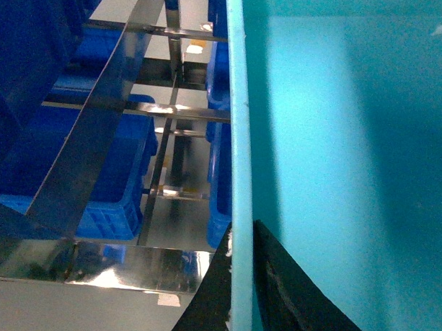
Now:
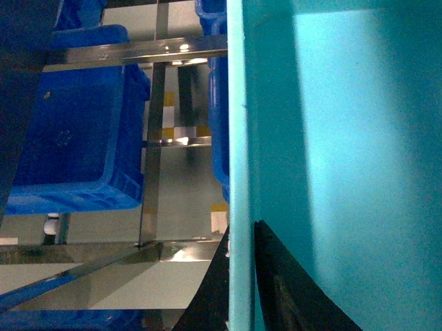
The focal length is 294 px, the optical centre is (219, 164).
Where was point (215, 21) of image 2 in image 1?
[220, 106]
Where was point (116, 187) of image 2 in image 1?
[125, 214]
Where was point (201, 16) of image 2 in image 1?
[210, 102]
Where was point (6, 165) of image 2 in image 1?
[99, 161]
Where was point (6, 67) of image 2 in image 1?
[112, 104]
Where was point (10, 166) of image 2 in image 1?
[100, 163]
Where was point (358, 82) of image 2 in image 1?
[321, 144]
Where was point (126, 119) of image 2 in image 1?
[143, 163]
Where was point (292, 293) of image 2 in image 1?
on the gripper
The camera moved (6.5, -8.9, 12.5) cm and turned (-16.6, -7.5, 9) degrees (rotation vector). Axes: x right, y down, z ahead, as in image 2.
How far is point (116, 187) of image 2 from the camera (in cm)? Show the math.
Same point in image 1: (125, 214)
Lens distortion: small
Without the rotation = (125, 214) rotated by (16.6, 7.5, -9) degrees = (169, 139)
Shift in x = 169 - 116 = 53 px
Pixels from centre = 169 - 219 = -50 px
Depth = (focal length * move right - pixels from centre * move ahead) / shift = (294 * 6.5 - (-50) * 12.5) / 53 = (1911 - (-625)) / 53 = 2536 / 53 = 47.8 cm
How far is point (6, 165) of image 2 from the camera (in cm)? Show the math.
Same point in image 1: (99, 161)
Lens distortion: small
Without the rotation = (99, 161) rotated by (16.6, 7.5, -9) degrees = (133, 92)
Shift in x = 133 - 6 = 127 px
Pixels from centre = 133 - 219 = -86 px
Depth = (focal length * move right - pixels from centre * move ahead) / shift = (294 * 6.5 - (-86) * 12.5) / 127 = (1911 - (-1075)) / 127 = 2986 / 127 = 23.5 cm
